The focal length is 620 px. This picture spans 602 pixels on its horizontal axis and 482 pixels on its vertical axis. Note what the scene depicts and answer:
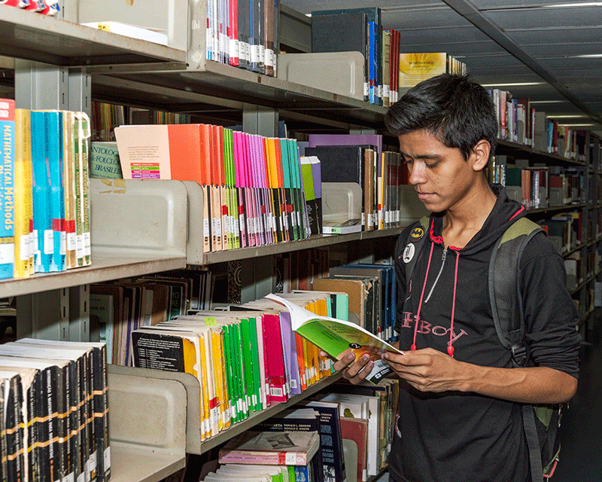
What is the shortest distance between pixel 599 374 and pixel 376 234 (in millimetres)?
4447

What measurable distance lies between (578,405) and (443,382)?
4193mm

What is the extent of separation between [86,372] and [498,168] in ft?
12.3

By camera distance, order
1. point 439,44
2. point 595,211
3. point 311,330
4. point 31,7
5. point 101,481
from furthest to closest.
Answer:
point 595,211, point 439,44, point 311,330, point 101,481, point 31,7

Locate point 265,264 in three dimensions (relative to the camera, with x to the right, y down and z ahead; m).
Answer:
(-0.13, 0.09, 2.34)

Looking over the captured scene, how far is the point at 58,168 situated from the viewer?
111 cm

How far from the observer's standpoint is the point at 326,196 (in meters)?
2.36

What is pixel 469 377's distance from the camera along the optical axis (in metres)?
1.46

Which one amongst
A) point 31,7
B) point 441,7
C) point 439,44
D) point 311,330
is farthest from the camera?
point 439,44

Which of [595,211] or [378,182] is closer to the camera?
[378,182]

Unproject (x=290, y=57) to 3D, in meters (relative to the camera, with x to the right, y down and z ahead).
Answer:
(-0.04, -0.73, 2.49)

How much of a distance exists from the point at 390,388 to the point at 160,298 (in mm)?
1296

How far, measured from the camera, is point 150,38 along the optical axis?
4.34 feet

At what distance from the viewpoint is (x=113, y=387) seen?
1.43 m

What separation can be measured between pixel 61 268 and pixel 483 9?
3468 mm

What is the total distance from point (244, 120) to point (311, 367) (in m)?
0.93

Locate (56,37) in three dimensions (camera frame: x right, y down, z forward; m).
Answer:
(-0.43, -0.36, 1.10)

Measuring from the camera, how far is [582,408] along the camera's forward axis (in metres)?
5.00

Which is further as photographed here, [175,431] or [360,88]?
[360,88]

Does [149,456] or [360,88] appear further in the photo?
[360,88]

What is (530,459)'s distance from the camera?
5.18 ft

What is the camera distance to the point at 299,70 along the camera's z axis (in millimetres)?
2488

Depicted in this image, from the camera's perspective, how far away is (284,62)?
98.7 inches
